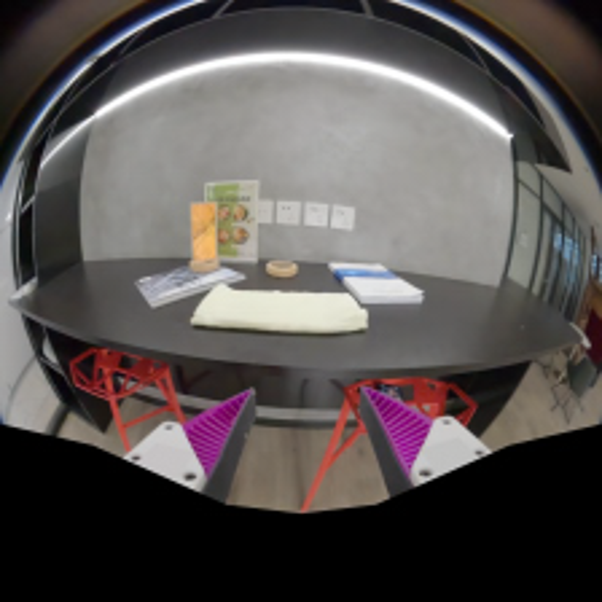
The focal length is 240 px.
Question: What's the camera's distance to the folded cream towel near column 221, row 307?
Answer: 20.1 in

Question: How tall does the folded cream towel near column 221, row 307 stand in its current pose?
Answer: 0.9 in

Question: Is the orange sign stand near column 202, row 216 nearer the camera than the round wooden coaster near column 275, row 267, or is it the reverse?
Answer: the orange sign stand

